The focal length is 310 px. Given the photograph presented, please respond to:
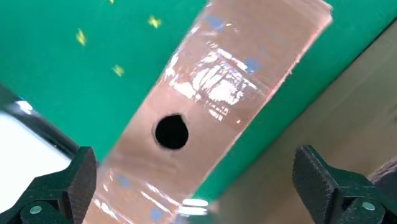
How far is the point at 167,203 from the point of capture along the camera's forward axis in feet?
0.58

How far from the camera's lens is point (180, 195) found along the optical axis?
17.5 cm

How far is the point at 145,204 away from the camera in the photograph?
0.18m

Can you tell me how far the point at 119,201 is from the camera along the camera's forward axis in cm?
18.0

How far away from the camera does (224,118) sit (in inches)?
6.39

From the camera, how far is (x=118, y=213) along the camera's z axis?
0.595 ft
